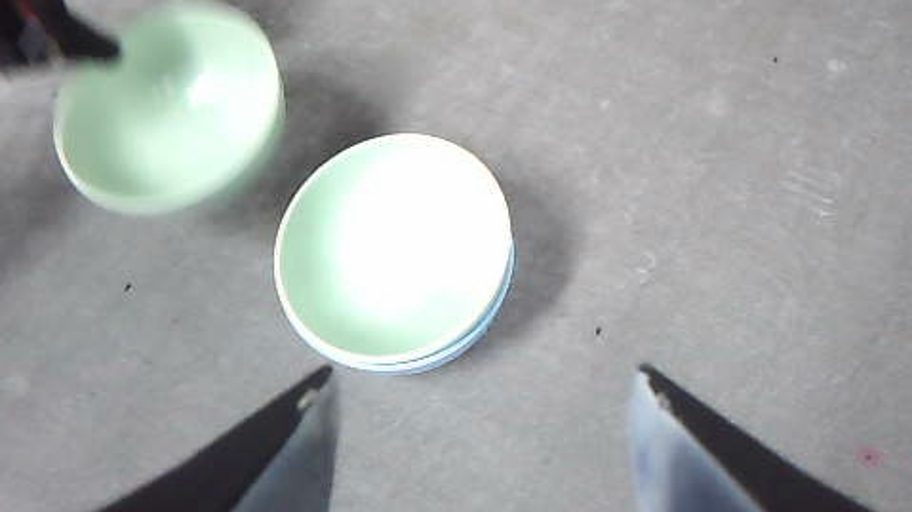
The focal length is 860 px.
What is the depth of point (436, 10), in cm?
64.0
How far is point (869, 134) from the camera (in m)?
0.555
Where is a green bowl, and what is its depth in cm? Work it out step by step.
Position in the image: (170, 124)
Endpoints: (78, 187), (265, 40)
Apparent size = √((265 - 78)² + (187 - 40)²) = 238 px
Actual size ≈ 14.1 cm
Distance from the camera = focal length × actual size / apparent size = 860 × 14.1 / 238 = 50.9 cm
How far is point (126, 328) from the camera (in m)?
0.537
